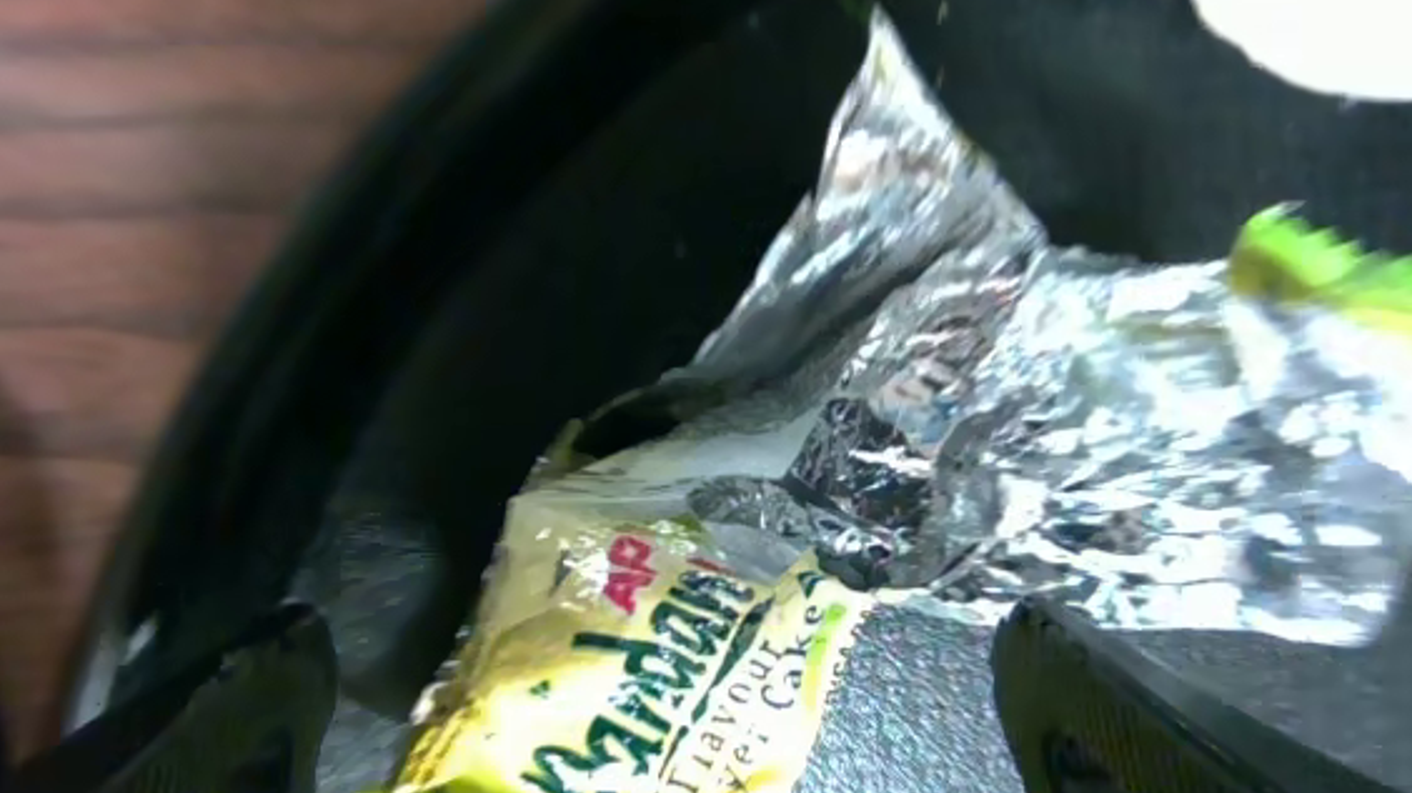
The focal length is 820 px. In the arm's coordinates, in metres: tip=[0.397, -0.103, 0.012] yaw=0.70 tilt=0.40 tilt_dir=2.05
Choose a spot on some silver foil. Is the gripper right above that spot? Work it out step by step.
Silver foil: at (1147, 446)
Spot straight below the gripper: (658, 644)
Gap right in the image ≈ 0.058 m
Gap up in the image ≈ 0.023 m
Image right, in the arm's axes = (cos(yaw), sin(yaw)) = (cos(0.70), sin(0.70)) = (0.765, 0.644)
Image up, in the arm's axes = (-sin(yaw), cos(yaw)) = (-0.644, 0.765)
Move = gap right · image right + gap up · image up = 0.058 · (0.765, 0.644) + 0.023 · (-0.644, 0.765) = (0.030, 0.055) m
New position = tip + move = (0.397, -0.103) + (0.030, 0.055) = (0.427, -0.048) m
Distance to move = √(0.030² + 0.055²) = 0.063 m
Lined up (within 0.02 m)? 0.063 ≥ 0.02, so no
